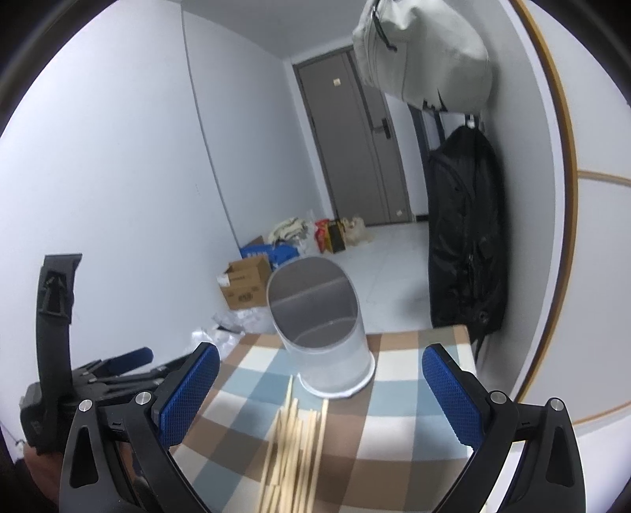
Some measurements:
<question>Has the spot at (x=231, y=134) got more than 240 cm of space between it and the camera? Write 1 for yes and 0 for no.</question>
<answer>0</answer>
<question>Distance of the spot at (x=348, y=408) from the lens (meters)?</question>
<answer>0.286 m</answer>
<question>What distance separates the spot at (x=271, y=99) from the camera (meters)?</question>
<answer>1.774 m</answer>
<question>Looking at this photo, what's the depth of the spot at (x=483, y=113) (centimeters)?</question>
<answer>30.2 cm</answer>
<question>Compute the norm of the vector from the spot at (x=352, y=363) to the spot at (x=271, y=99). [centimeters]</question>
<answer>232.4 cm</answer>
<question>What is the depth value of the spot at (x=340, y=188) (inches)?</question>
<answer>98.6 in</answer>
